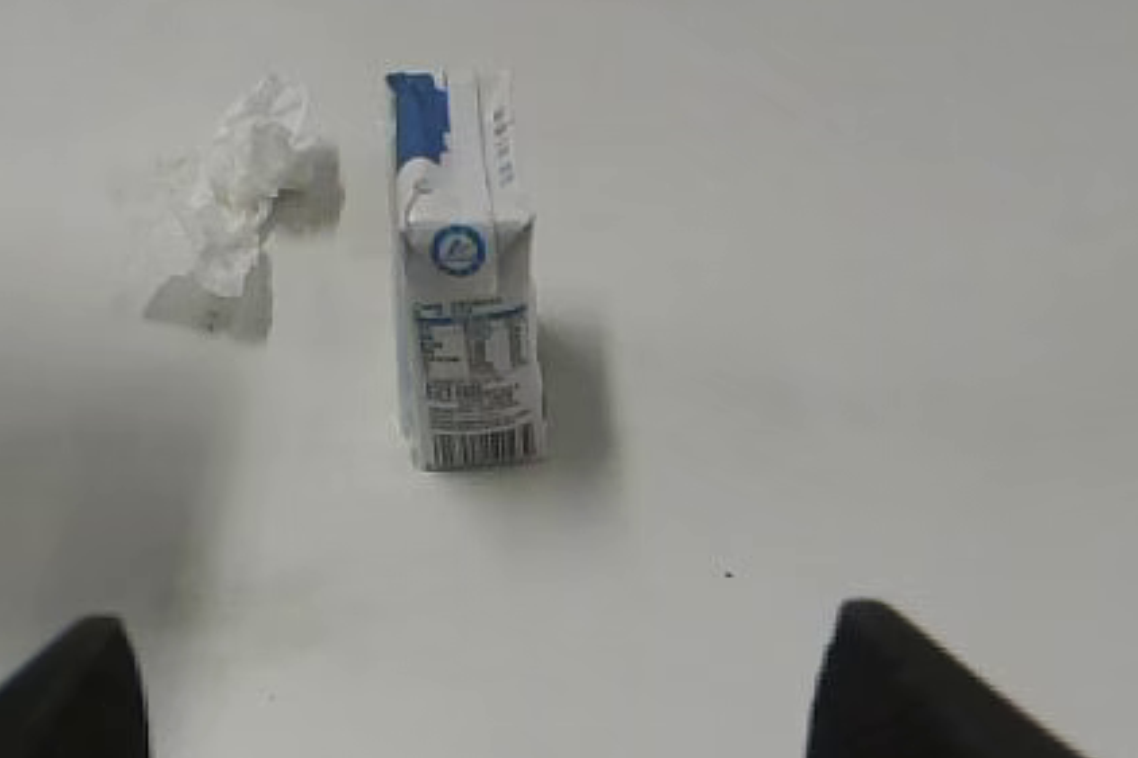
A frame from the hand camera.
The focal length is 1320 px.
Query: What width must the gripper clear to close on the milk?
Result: 3.3 cm
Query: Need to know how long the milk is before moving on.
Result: It's about 10.9 cm long.
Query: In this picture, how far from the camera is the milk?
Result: Close to 32.0 cm.
